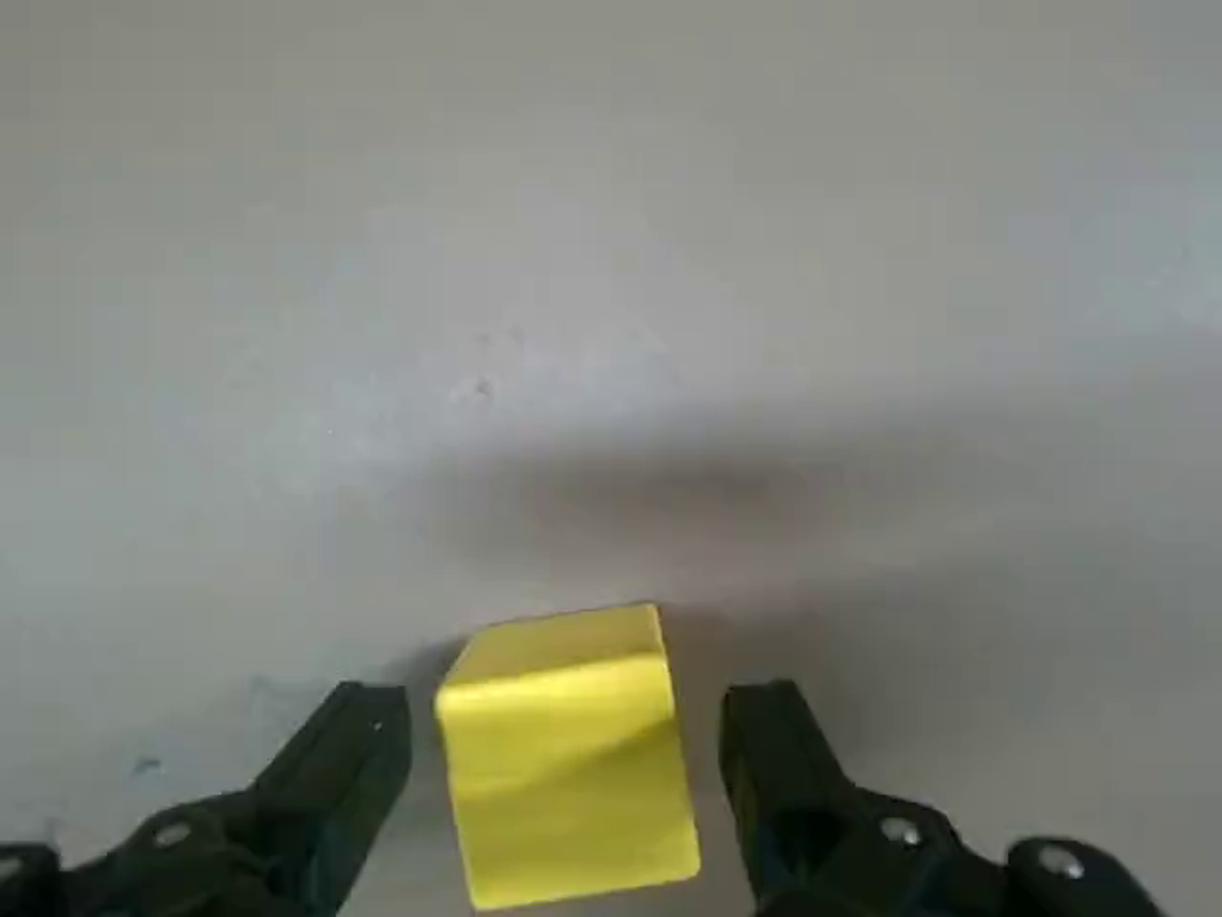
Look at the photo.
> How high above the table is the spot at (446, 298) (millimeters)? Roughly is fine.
0 mm
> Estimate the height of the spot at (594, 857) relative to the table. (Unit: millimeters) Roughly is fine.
47 mm
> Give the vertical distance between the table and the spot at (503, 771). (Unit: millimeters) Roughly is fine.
47 mm
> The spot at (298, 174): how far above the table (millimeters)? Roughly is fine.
0 mm
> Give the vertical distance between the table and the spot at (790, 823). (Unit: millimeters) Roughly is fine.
97 mm
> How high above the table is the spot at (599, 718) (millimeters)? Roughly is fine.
46 mm
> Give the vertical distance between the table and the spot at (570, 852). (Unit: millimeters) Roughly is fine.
47 mm
